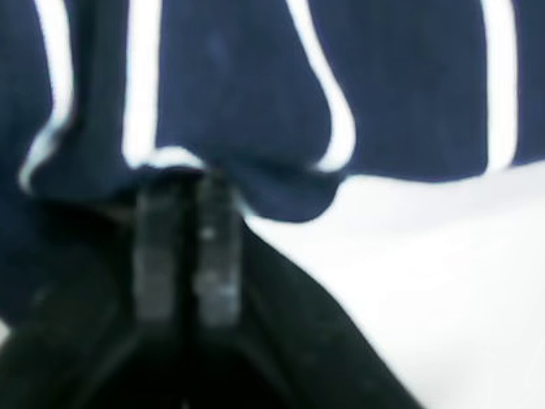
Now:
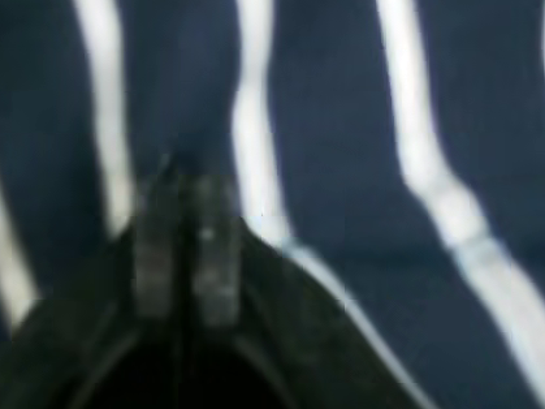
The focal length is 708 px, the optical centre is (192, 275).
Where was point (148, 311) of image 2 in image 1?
on the gripper
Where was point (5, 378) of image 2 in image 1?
on the gripper
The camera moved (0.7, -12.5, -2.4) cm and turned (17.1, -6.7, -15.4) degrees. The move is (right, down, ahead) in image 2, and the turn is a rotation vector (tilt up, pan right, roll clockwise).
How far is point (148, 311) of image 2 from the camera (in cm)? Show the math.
Match in image 1: it moves with the camera, so can't triangulate
Estimated depth ≈ 8.7 cm
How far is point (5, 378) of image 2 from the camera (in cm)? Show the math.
Match in image 1: it moves with the camera, so can't triangulate
Estimated depth ≈ 7.7 cm
